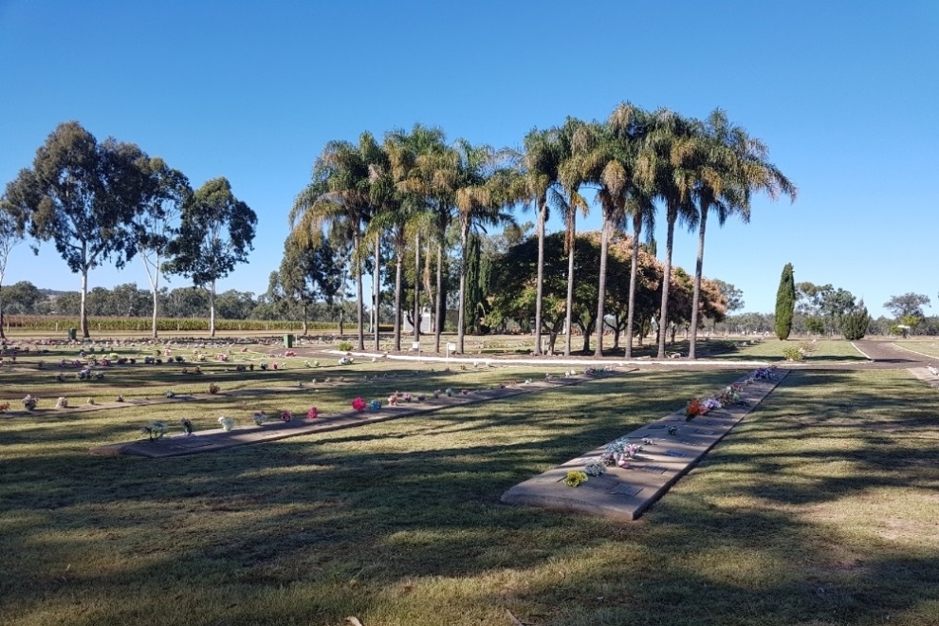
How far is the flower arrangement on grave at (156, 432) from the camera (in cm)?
758.2
